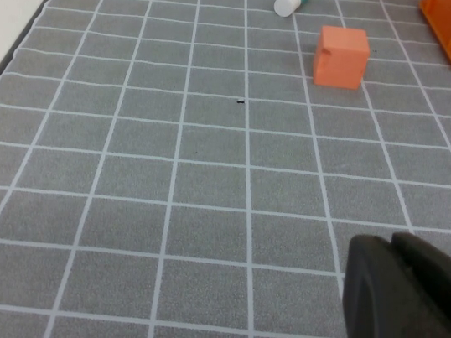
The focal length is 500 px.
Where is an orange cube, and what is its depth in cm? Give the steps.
Position in the image: (344, 52)
Edge pixels: (338, 86), (345, 28)
Apparent span = √((345 − 338)² + (86 − 28)²) = 58 px
Real span ≈ 4.9 cm
Distance = focal length × real span / apparent span = 500 × 4.9 / 58 = 42.2 cm
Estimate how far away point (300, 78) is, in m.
0.444
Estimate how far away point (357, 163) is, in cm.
36.2
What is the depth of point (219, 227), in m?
0.311
